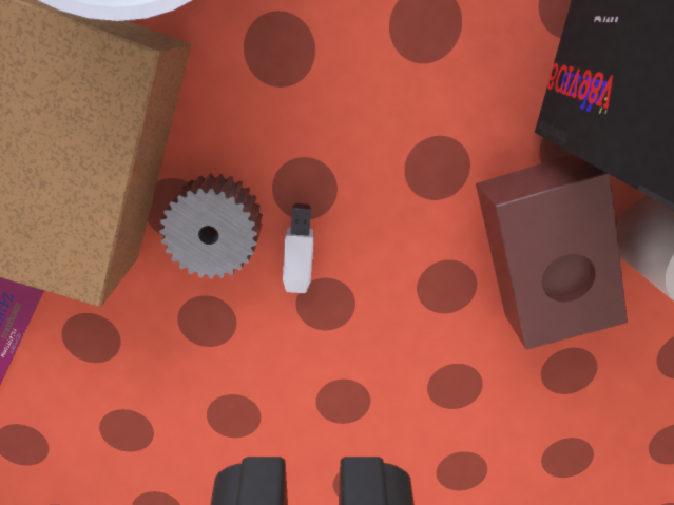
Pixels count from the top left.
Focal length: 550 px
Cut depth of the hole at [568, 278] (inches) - 0.2 inches
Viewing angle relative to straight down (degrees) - 23 degrees
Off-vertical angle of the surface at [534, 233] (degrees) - 90 degrees
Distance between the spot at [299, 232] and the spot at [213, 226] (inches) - 1.5 inches
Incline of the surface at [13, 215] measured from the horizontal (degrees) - 0 degrees
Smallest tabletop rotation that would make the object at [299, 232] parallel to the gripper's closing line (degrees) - 86 degrees
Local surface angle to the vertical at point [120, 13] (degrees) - 90 degrees
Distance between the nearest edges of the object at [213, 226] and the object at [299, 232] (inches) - 0.4 inches
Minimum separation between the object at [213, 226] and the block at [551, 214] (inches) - 3.7 inches
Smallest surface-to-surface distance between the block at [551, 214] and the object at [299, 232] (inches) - 2.8 inches
